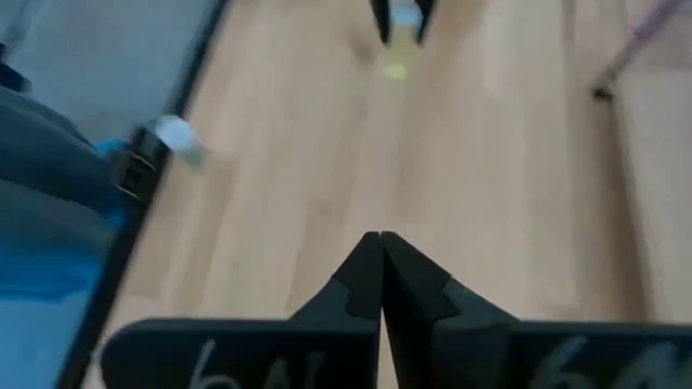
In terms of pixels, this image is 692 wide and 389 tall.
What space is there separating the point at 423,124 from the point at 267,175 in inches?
7.84

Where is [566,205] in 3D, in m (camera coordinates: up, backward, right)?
(-0.016, -0.369, 0.239)

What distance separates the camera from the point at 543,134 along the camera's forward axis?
404 mm

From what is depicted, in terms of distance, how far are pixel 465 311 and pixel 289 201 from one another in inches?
13.92

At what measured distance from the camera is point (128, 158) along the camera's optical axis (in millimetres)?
391

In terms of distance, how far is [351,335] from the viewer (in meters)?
0.035

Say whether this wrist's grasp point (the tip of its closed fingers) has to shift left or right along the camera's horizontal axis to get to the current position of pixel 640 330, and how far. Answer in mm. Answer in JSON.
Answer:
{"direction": "right", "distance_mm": 19}

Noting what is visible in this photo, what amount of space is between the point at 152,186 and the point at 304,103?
0.704ft

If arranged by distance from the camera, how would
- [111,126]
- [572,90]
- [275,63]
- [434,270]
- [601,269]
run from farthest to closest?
[111,126] > [275,63] > [572,90] > [601,269] > [434,270]

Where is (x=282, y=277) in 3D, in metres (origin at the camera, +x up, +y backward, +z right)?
(-0.092, -0.372, -0.063)

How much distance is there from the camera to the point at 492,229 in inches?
14.50

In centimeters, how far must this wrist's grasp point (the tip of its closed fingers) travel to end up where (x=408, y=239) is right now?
27.4

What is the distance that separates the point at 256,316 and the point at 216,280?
6.1 centimetres

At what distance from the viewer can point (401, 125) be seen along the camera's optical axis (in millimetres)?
428

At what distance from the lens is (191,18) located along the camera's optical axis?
1656mm

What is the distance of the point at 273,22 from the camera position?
51.7 cm

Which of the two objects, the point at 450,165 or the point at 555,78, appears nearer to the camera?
the point at 450,165

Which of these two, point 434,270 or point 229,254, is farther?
point 229,254

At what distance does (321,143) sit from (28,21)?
7.343 feet

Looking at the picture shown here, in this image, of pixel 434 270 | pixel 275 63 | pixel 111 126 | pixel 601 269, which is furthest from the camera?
pixel 111 126

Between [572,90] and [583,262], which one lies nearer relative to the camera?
[583,262]

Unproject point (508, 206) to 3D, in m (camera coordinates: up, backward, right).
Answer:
(-0.017, -0.376, 0.181)

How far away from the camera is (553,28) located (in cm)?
46.2

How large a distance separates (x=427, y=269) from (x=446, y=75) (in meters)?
0.423

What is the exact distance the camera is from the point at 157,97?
4.911ft

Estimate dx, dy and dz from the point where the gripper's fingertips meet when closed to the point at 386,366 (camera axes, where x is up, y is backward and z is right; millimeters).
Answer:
(-148, -219, 31)

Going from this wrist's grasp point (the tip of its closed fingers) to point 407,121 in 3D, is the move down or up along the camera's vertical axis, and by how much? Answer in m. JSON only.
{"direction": "up", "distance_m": 0.104}
